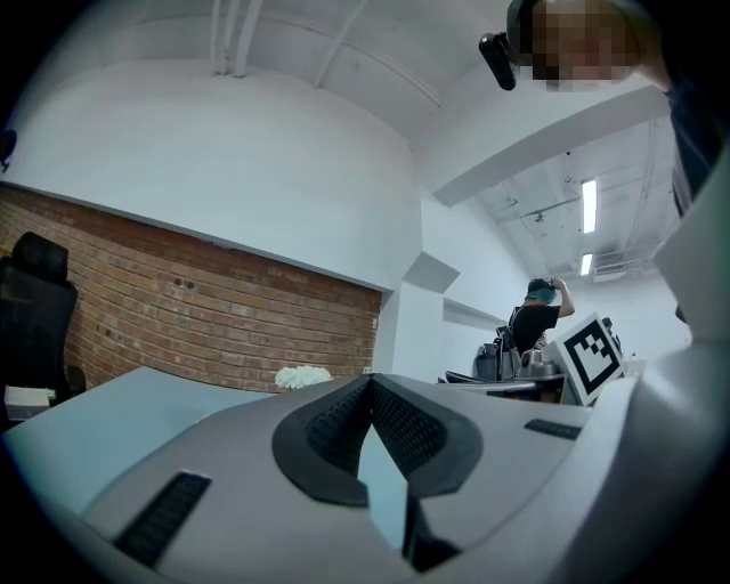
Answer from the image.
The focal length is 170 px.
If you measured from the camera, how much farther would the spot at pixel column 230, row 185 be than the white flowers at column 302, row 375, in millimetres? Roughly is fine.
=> approx. 254 mm
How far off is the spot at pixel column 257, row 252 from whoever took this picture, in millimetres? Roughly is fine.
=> approx. 718 mm
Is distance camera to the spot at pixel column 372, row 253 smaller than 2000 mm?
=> yep
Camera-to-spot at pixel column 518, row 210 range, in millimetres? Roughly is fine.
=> approx. 1966 mm
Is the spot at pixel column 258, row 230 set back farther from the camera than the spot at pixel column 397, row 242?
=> nope
